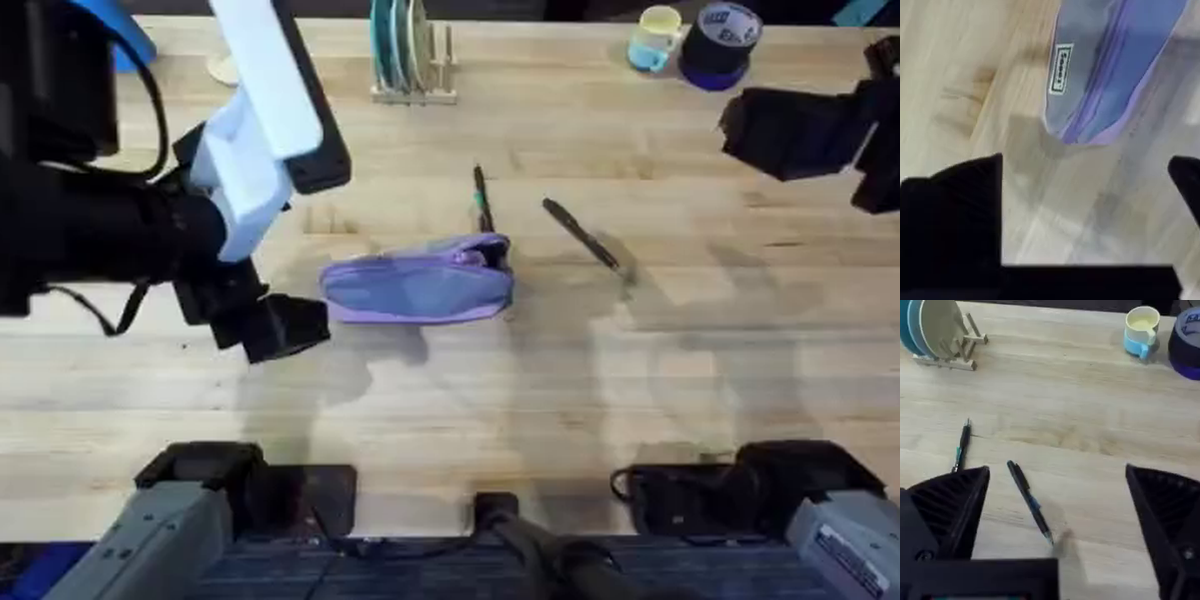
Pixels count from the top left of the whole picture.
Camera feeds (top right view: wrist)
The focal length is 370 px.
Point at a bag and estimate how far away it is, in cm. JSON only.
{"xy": [1118, 41], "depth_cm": 24.6}
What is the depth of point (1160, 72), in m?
0.322
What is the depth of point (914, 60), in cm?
37.9
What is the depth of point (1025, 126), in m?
0.358
